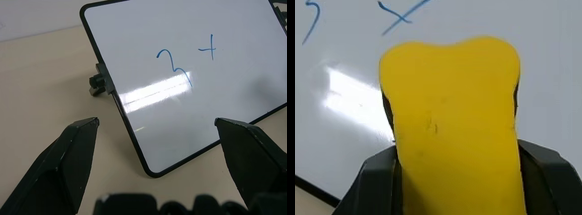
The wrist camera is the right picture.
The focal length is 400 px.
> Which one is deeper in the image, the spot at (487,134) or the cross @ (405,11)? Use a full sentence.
Comparing how far the cross @ (405,11) and the spot at (487,134) are from the camera, the farther is the cross @ (405,11).
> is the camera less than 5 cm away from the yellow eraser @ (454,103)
no
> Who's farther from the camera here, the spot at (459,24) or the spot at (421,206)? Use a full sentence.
Of the spot at (459,24) and the spot at (421,206), the one with the larger depth is the spot at (459,24).
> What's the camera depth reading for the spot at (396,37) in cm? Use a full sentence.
From where the picture was taken, the spot at (396,37) is about 22.7 cm away.
